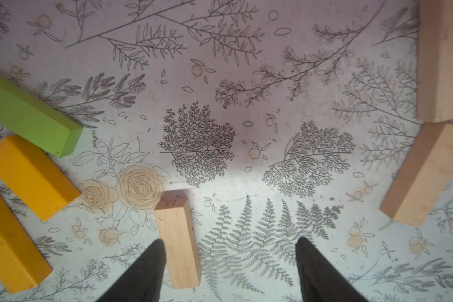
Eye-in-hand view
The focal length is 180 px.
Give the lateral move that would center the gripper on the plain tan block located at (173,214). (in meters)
It comes to 0.05 m to the left.
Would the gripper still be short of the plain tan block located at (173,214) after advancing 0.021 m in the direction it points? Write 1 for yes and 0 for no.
1
